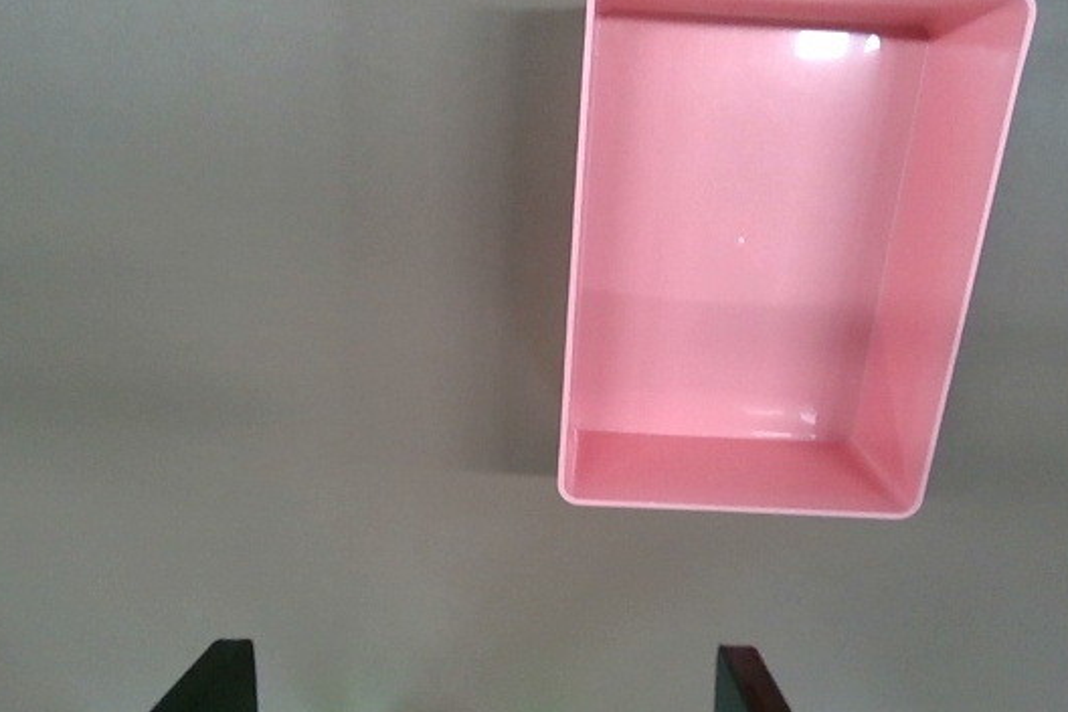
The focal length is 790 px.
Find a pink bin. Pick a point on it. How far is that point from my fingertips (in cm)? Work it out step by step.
Where the fingertips would meet: pixel (493, 660), depth ≈ 16.4 cm
Pink bin: pixel (793, 134), depth ≈ 52.8 cm
Forward = object depth − fingertip depth = 52.8 − 16.4 = 36.4 cm
Right of the fingertips ≈ 17.9 cm
Down from the fingertips ≈ -22.3 cm
Distance = √(forward² + right² + down²) = √(36.4² + 17.9² + (-22.3)²) = 46.3 cm
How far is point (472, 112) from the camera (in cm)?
52.8
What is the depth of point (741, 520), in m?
0.625
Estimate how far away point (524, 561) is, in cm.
64.1
